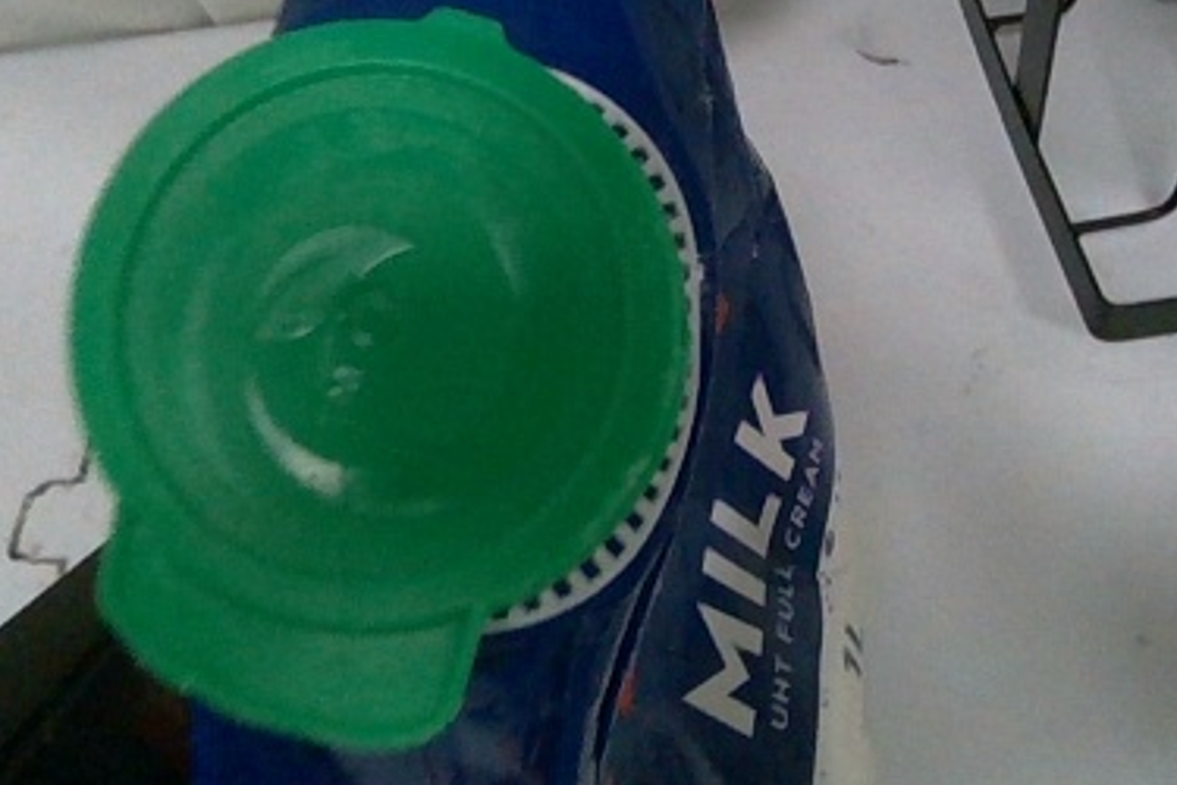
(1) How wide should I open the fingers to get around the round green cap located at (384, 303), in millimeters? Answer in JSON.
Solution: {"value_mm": 29}
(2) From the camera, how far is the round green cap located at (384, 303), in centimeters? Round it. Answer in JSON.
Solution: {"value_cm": 6}
